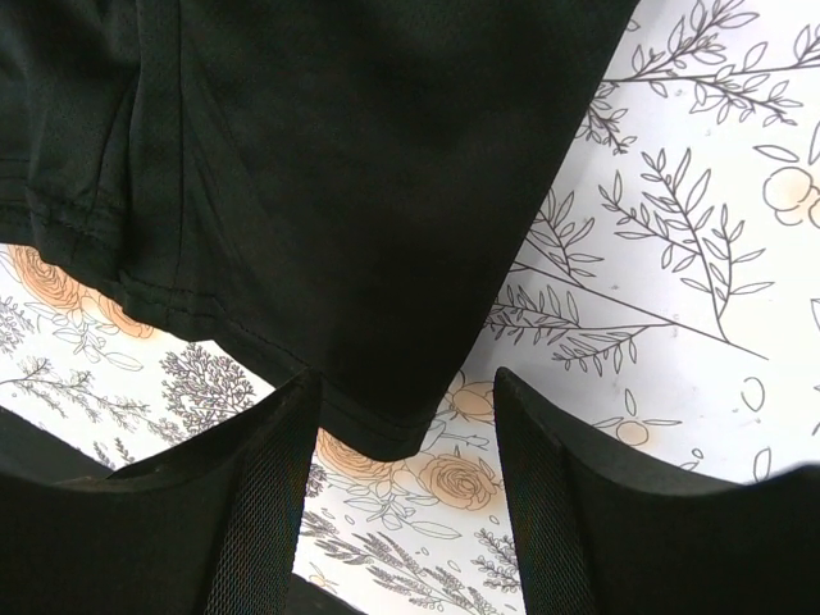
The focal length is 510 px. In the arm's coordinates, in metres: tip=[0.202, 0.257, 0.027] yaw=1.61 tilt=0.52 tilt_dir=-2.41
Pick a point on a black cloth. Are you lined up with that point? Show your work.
Black cloth: pixel (305, 182)
Going straight down, the gripper lands at: (412, 368)
Gap right in the image: about -0.033 m
Gap up in the image: about 0.053 m
Image right, in the arm's axes = (cos(yaw), sin(yaw)) = (cos(1.61), sin(1.61)) = (-0.039, 0.999)
Image up, in the arm's axes = (-sin(yaw), cos(yaw)) = (-0.999, -0.039)
Move = gap right * image right + gap up * image up = -0.033 * (-0.039, 0.999) + 0.053 * (-0.999, -0.039) = (-0.052, -0.035) m
Target = tip + move = (0.202, 0.257) + (-0.052, -0.035) = (0.150, 0.222) m
Length of the move = sqrt((-0.052)^2 + (-0.035)^2) = 0.063 m
Lined up (within 0.02 m)? 0.063 >= 0.02, so no
